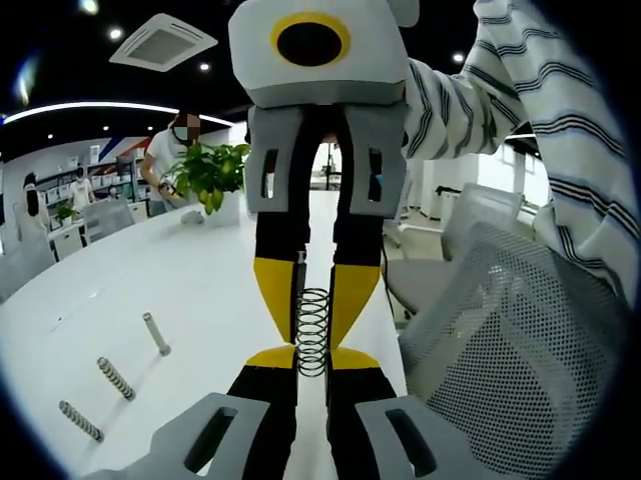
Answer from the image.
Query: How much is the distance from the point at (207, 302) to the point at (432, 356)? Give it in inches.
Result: approx 13in
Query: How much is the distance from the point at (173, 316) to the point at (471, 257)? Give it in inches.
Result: approx 16in
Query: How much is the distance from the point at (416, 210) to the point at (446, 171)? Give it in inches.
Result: approx 53in
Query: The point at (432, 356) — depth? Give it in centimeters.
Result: It's 19cm away.
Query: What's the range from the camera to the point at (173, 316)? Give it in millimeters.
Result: The camera is 257mm from the point at (173, 316).
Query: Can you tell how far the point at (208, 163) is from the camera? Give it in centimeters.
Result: That's 60cm.
